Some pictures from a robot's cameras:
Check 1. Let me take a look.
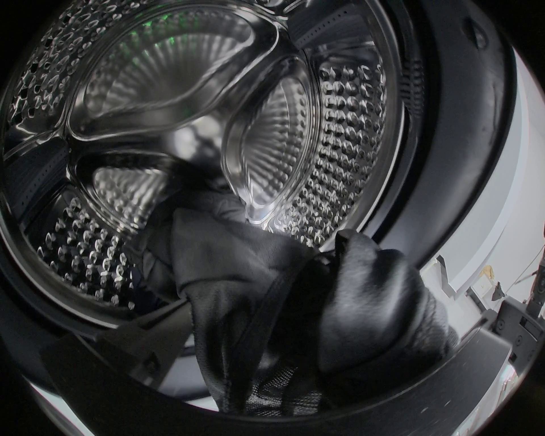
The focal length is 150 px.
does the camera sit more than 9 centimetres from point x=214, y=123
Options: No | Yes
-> Yes
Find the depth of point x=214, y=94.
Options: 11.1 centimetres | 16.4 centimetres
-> 16.4 centimetres
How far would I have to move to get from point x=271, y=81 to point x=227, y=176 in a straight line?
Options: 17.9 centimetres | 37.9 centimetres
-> 17.9 centimetres
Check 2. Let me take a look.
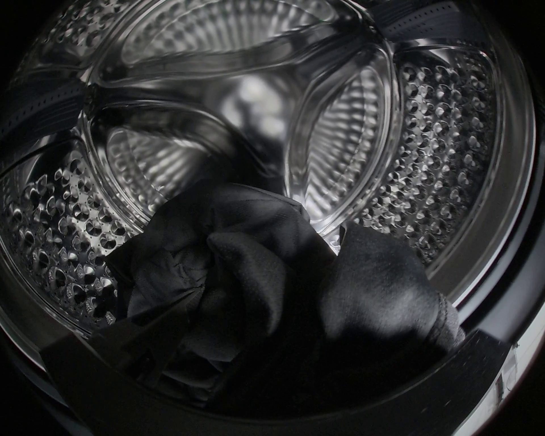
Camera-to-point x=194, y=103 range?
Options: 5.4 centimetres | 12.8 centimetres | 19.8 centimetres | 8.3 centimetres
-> 12.8 centimetres
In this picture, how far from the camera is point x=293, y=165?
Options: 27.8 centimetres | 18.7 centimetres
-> 18.7 centimetres
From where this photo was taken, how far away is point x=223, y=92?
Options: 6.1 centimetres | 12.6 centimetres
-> 12.6 centimetres
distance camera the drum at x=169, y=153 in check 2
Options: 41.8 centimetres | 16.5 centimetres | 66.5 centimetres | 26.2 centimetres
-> 16.5 centimetres
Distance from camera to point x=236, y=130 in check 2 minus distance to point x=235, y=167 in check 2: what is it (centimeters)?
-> -2.8 centimetres
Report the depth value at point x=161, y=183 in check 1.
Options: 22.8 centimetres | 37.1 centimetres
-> 22.8 centimetres
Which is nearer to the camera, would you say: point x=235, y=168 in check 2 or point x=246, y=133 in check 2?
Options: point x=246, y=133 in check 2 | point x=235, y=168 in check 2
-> point x=246, y=133 in check 2
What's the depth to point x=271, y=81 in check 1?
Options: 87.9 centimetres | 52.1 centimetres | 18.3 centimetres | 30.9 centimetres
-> 18.3 centimetres
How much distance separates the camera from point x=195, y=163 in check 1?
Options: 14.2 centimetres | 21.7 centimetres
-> 21.7 centimetres
